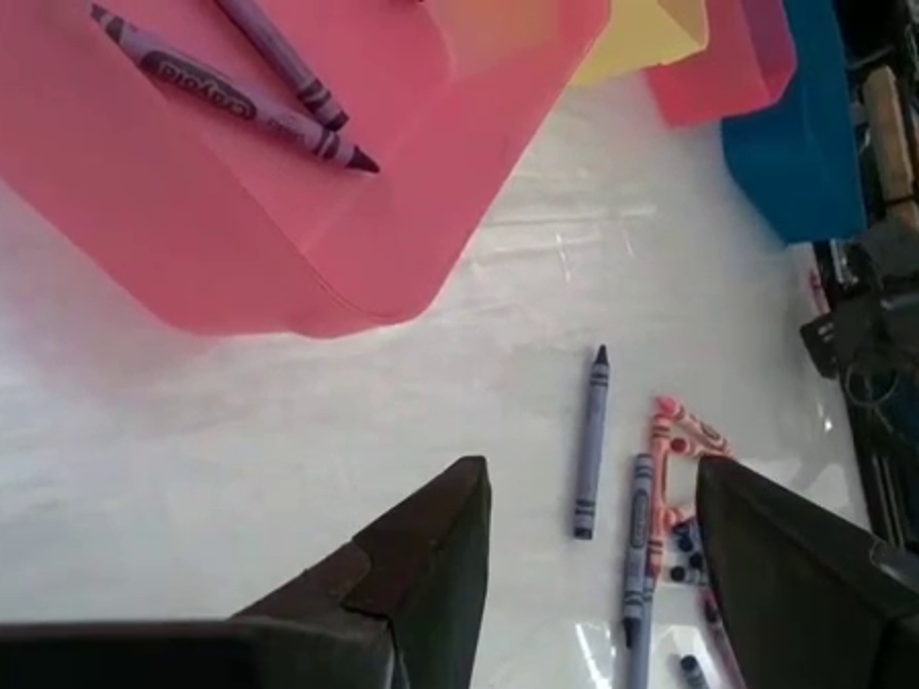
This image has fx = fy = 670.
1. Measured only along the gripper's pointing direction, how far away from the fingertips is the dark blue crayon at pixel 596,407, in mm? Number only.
188
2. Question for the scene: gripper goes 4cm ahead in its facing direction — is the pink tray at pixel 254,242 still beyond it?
no
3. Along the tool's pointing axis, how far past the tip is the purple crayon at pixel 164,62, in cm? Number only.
7.7
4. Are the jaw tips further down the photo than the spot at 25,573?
no
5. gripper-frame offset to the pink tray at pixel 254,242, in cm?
5.8 left, 3.8 up, 1.8 forward
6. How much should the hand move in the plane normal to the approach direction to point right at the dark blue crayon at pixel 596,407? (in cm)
1.9 right, 6.5 down
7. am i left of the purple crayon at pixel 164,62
no
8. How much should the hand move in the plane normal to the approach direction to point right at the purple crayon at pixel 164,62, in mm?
98 left, 72 up
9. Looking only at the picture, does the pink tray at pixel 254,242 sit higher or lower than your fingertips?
higher
